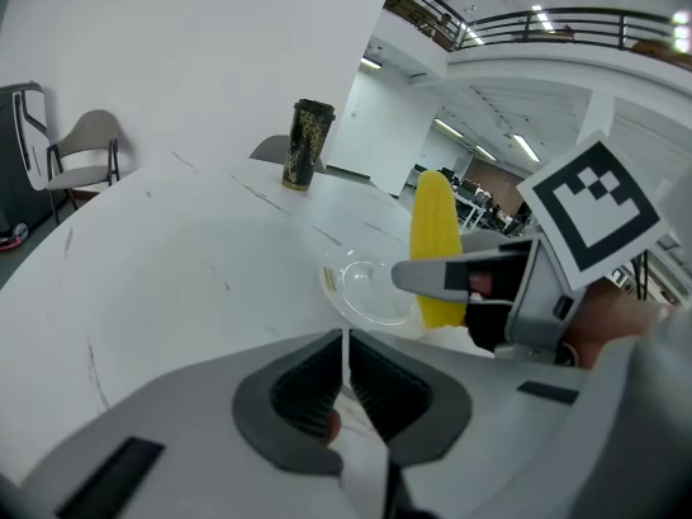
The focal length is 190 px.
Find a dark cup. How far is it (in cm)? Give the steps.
Location: (307, 145)
Opposite edges: (289, 142), (322, 148)
Span in pixels = sqrt((322 - 289)**2 + (148 - 142)**2) = 34 px
Physical span ~ 6.7 cm
Depth = focal length * physical span / span in pixels = 190 * 6.7 / 34 = 37.4 cm
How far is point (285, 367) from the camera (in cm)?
6.1
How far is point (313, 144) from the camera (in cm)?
36.0
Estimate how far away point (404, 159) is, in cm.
422.9
